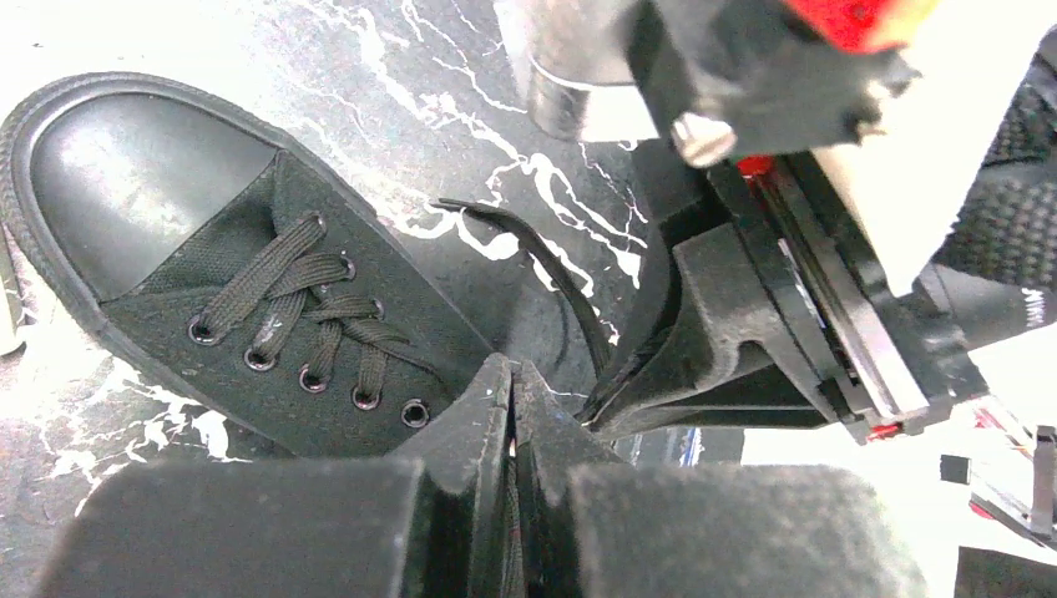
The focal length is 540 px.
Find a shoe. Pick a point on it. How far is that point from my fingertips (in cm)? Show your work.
Where the fingertips would meet: pixel (510, 368), depth: about 14.9 cm
Shoe: pixel (211, 252), depth: about 14.8 cm
Ahead = object depth - fingertip depth = 14.8 - 14.9 = -0.1 cm
Right of the fingertips: about -8.3 cm
Down from the fingertips: about -3.2 cm
Total distance = sqrt(ahead^2 + right^2 + down^2) = sqrt((-0.1)^2 + (-8.3)^2 + (-3.2)^2) = 8.9 cm
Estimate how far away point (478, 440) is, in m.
0.088
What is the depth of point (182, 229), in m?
0.144
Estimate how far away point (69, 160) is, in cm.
13.2
